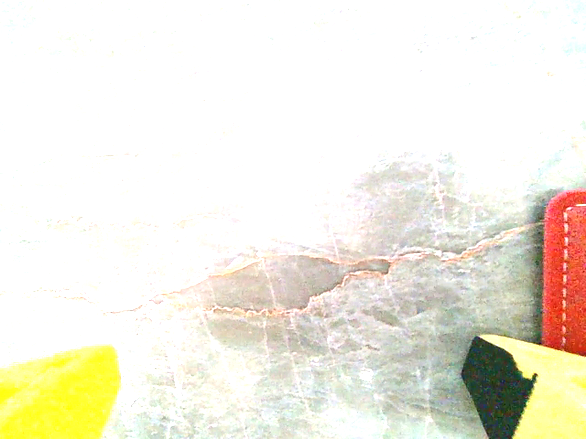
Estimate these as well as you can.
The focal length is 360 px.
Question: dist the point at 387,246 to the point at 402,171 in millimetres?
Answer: About 20mm.

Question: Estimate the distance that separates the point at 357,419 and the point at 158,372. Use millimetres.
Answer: About 67mm.

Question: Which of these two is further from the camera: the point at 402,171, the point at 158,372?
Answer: The point at 158,372.

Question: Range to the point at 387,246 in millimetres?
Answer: About 97mm.

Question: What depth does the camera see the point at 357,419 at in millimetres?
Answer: About 103mm.

